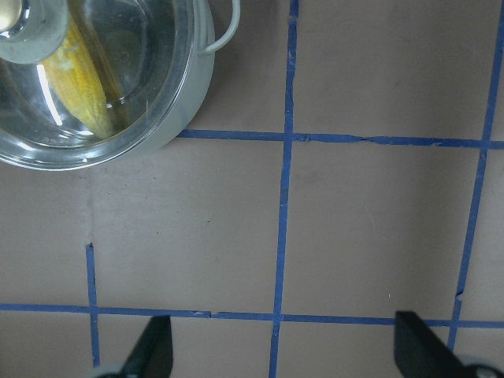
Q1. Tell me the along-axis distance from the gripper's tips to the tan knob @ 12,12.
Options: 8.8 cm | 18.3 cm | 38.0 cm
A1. 8.8 cm

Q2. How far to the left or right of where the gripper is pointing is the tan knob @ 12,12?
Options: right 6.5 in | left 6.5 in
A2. left 6.5 in

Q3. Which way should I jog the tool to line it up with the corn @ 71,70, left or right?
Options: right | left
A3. left

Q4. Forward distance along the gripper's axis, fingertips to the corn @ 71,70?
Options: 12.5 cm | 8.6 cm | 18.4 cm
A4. 18.4 cm

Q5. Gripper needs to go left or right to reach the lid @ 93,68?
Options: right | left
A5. left

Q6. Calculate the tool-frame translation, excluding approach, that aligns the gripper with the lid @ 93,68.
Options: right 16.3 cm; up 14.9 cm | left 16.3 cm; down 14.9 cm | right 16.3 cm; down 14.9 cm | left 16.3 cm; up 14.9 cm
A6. left 16.3 cm; up 14.9 cm

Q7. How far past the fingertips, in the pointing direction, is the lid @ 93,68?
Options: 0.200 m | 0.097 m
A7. 0.200 m

